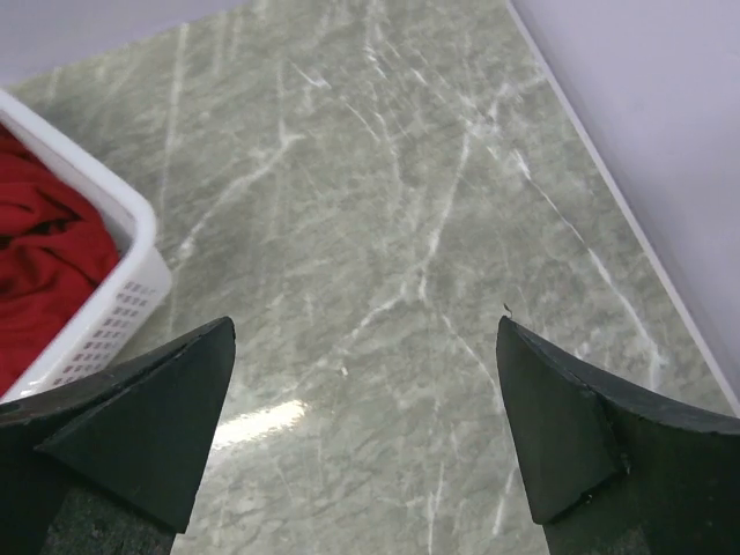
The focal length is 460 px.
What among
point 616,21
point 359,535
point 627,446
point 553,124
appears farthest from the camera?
point 553,124

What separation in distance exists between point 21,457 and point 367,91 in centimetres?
43.5

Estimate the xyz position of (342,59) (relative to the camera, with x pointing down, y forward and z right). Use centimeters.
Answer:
(-21.9, 46.1, -3.7)

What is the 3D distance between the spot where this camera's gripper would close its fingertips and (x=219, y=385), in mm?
47

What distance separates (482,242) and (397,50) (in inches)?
8.82

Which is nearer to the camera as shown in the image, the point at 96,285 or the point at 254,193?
the point at 96,285

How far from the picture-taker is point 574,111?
416 mm

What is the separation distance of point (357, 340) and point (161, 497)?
266mm

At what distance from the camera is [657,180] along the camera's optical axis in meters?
0.364

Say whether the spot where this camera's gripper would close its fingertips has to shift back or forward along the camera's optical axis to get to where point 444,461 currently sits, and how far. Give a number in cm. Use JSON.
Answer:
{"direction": "forward", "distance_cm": 18.2}

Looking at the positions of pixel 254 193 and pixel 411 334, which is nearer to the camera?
pixel 411 334

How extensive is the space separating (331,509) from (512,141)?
0.340 metres

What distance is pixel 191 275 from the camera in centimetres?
40.1

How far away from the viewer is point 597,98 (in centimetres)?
40.6

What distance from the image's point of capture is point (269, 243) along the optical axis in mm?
403

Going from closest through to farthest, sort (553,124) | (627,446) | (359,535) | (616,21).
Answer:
(627,446) → (359,535) → (616,21) → (553,124)

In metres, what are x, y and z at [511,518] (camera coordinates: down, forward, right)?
(0.170, 0.314, 0.092)

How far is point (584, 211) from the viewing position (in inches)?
15.01

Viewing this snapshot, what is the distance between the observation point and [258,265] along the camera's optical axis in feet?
1.302

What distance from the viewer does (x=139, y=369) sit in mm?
100

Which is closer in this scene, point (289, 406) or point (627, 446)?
point (627, 446)

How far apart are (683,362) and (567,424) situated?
1.011 feet

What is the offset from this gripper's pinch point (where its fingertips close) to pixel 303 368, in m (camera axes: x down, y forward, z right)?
(0.056, 0.215, -0.055)

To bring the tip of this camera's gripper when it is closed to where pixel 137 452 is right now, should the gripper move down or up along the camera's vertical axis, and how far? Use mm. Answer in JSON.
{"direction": "down", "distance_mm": 18}

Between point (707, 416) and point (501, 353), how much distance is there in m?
0.070

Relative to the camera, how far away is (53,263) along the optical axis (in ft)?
1.199

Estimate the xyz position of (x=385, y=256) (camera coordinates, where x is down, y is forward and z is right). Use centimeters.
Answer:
(-1.6, 38.7, 0.5)
